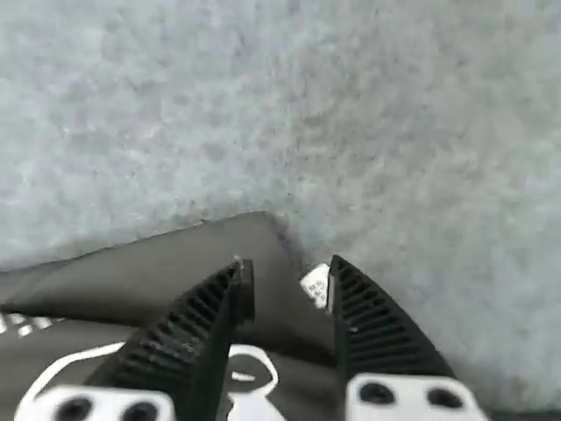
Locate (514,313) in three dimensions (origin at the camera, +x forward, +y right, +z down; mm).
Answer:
(185, 113, 49)

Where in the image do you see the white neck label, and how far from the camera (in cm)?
[314, 285], 16.4 cm

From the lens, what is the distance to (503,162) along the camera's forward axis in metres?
0.17

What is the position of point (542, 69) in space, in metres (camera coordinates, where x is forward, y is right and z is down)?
(0.160, 0.109, -0.055)

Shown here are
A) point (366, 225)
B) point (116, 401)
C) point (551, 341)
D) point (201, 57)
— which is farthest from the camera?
point (551, 341)

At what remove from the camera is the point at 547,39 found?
157mm

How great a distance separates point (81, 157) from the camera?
0.491 ft

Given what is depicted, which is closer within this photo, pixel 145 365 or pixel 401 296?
pixel 145 365

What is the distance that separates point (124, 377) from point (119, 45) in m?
0.11

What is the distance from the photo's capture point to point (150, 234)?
15.9 centimetres

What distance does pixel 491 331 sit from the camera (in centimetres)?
18.6

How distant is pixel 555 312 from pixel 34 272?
0.753 ft

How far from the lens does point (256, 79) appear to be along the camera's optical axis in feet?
0.49

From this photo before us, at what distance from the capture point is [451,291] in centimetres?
17.9

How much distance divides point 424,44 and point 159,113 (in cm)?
10.4

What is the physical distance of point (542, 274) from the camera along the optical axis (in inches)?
7.15

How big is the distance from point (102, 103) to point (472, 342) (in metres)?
0.19
